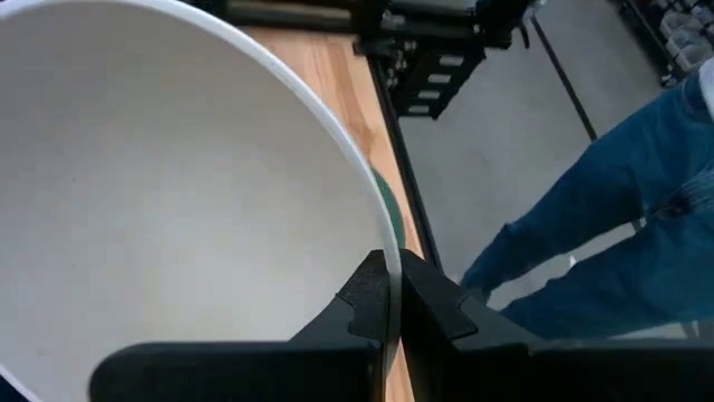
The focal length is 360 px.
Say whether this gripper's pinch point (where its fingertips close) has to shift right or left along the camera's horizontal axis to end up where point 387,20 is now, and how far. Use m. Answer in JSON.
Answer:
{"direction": "right", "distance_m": 0.033}

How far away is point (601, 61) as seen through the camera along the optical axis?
254.8 centimetres

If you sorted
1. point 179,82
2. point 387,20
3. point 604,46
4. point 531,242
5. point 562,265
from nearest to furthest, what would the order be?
point 179,82
point 387,20
point 531,242
point 562,265
point 604,46

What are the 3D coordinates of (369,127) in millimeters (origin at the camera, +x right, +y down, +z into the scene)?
(13, -103, 485)

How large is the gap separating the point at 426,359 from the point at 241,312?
8.9 centimetres

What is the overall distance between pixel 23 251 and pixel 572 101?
8.655 ft

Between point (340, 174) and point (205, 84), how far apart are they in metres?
0.05

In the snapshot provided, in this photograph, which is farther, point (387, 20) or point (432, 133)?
point (432, 133)

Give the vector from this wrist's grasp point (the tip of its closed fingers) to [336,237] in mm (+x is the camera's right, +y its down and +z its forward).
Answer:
(-18, -9, 9)

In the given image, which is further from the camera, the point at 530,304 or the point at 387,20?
the point at 530,304

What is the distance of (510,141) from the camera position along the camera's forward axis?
1.91 m

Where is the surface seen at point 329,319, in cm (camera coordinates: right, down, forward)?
(-0.5, 2.0, 6.3)

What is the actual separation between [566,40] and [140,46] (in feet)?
10.07

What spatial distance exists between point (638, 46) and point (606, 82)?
0.74 meters

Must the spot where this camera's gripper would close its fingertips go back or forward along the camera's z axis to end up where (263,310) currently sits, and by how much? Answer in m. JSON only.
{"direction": "forward", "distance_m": 0.026}

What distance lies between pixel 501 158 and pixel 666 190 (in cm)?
127.0

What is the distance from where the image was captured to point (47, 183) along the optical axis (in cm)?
12.6

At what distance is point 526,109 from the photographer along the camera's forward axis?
2.06 metres

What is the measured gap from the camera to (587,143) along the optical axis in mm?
2094

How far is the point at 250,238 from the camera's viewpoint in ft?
0.44

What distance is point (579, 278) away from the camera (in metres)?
0.78

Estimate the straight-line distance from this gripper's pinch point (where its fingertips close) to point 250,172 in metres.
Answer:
0.06

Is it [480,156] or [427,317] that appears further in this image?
[480,156]

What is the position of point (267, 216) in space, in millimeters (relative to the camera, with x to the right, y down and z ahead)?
(-33, 4, 129)

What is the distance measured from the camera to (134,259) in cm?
14.0

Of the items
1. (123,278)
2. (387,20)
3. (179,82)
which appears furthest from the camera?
(387,20)

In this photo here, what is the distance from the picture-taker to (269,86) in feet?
0.33
